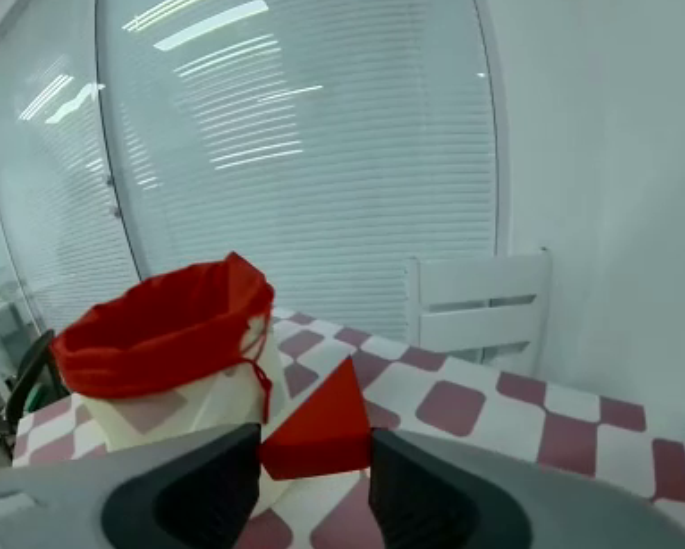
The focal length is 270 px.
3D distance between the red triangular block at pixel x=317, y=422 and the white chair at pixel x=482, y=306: 25.6 inches.
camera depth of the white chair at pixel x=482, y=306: 25.1 inches.
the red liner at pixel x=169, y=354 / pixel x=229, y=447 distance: 3.5 inches.
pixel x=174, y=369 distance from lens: 5.1 inches.
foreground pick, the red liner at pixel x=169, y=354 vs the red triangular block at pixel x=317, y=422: The red triangular block.
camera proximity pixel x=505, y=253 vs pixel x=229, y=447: Pixel x=229, y=447.
